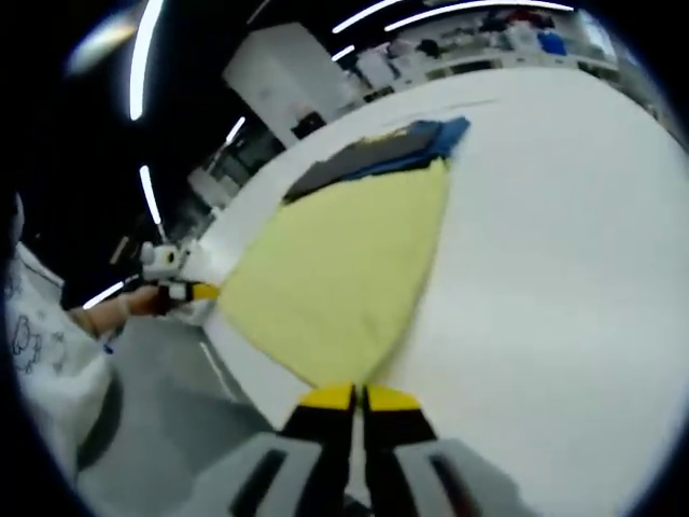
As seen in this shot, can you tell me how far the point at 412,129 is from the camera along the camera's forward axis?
1.067 ft

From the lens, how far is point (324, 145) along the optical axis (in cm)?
68.7

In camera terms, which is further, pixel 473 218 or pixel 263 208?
pixel 263 208

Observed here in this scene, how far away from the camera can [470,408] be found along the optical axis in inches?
3.43

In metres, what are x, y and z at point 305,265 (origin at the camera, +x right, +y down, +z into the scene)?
(-0.054, -0.013, 0.247)

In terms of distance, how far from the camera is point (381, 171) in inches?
10.96

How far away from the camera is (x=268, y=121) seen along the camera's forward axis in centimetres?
252.7

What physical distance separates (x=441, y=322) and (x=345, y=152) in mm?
436

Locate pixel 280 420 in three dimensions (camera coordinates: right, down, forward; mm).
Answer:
(-57, 110, 142)

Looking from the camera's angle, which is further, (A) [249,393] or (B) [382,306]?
(A) [249,393]

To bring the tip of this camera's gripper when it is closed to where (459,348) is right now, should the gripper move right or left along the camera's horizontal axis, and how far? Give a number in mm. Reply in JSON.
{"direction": "right", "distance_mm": 46}

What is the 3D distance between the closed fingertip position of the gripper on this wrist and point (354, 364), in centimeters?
1.2

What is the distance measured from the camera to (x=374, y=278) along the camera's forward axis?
6.93 inches

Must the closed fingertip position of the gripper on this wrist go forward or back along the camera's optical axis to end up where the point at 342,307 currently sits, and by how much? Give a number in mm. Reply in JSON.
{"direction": "forward", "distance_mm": 48}

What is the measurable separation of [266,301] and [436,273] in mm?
193

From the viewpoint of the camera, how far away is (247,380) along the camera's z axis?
0.191 m

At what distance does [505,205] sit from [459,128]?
0.594 feet

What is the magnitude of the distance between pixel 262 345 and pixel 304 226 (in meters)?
0.178

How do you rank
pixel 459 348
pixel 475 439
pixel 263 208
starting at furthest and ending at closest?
pixel 263 208, pixel 459 348, pixel 475 439

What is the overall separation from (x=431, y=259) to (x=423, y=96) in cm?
68.3

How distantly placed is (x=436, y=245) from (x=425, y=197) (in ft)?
0.205

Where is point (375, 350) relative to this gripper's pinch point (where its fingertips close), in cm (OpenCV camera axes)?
(0.2, -1.0, 0.6)

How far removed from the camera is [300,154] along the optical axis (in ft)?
2.829

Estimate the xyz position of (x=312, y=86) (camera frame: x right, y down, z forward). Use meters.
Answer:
(-0.525, -2.423, 2.075)

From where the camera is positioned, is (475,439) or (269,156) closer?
(475,439)

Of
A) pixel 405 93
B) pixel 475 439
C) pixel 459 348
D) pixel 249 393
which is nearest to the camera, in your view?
pixel 475 439

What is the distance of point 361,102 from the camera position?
2.291 meters
